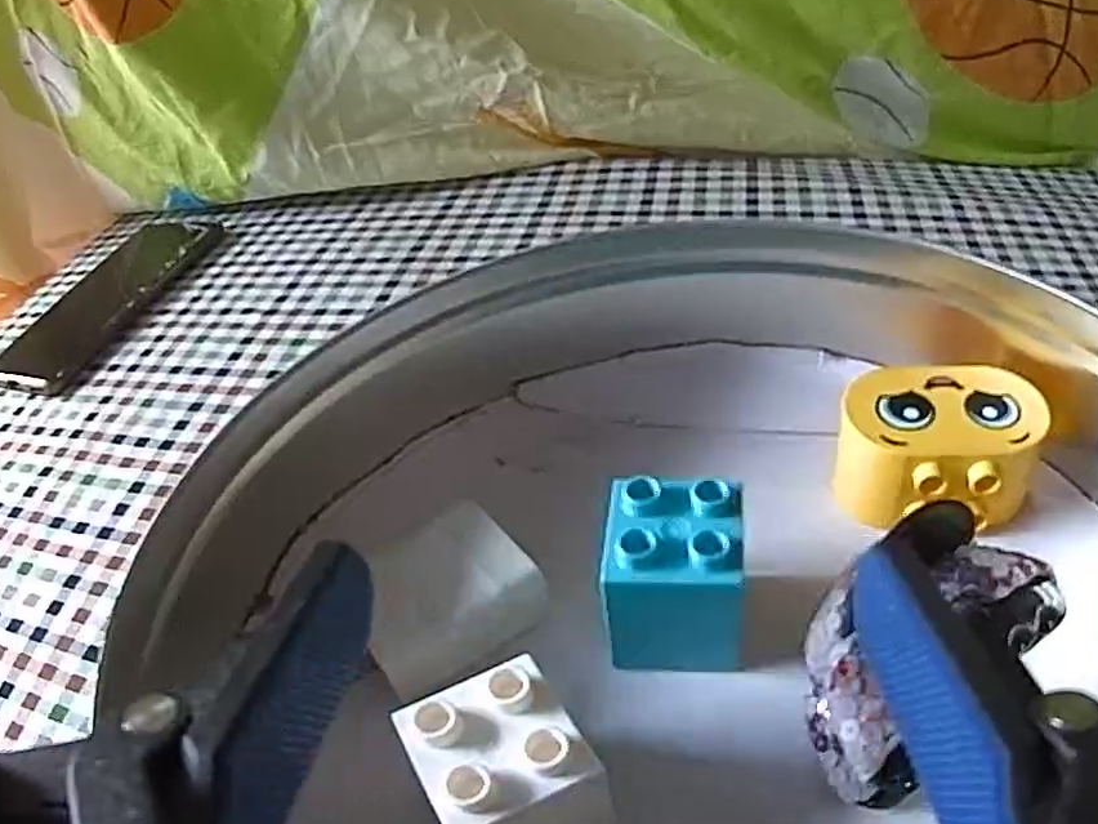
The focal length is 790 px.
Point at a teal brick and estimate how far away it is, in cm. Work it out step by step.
Position in the image: (672, 575)
Edge pixels: (599, 571), (745, 576)
Apparent span = √((745 - 599)² + (576 - 571)²) = 146 px
Actual span ≈ 3.2 cm
Distance from the camera = focal length · actual span / apparent span = 790 · 3.2 / 146 = 17.3 cm
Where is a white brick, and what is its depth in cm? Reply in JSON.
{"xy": [504, 769], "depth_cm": 13.1}
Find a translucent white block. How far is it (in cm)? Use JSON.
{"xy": [459, 582], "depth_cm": 18.9}
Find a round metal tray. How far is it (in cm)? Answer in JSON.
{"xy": [221, 485], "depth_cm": 18.1}
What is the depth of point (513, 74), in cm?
42.1
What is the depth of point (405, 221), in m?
0.43
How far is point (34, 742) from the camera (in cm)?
16.7
